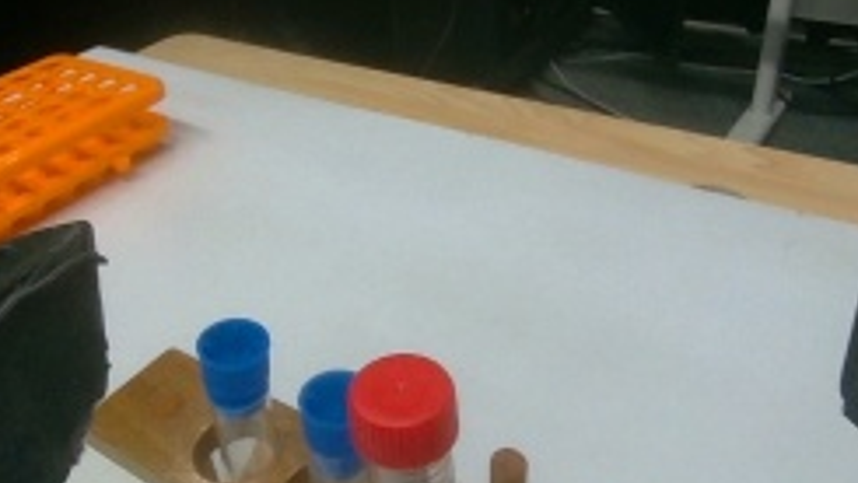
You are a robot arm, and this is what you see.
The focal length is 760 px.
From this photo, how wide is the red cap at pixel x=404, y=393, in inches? About 0.8in.
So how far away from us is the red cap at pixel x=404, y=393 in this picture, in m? About 0.143m.
